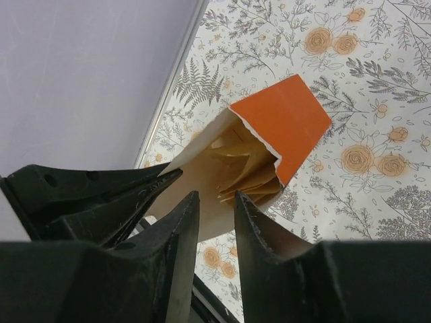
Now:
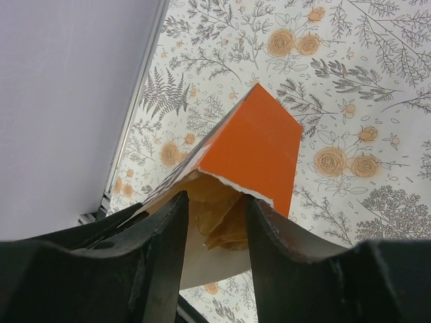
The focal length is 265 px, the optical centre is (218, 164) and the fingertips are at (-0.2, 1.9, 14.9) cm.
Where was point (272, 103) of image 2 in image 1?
[304, 90]
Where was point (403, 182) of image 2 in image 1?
[430, 183]
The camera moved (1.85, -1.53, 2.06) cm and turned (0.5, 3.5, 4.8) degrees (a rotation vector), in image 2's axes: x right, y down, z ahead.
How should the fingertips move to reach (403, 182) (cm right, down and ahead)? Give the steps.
In image 1: (430, 183)
Lens distortion: small
With the camera's turn undone = (430, 183) rotated by (-0.5, -3.5, -4.8) degrees = (406, 168)
Parallax in y = 168 − 182 = -14 px
Pixels from centre = 168 − 164 = 4 px
Depth = (focal length × move down − pixels from centre × move ahead) ÷ parallax = (265 × (-1.53) − 4 × 2.06) ÷ (-14) = (-405.45 − 8.24) ÷ (-14) = -413.69 ÷ (-14) = 29.5 cm
Right of the camera ≈ 21.0 cm
Down from the camera ≈ 2.0 cm
Offset = (right, down, depth) − fingertips = (21.0, 2.0, 29.5) − (-0.2, 1.9, 14.9) = (21.2, 0.1, 14.6) cm
Between the fingers? no
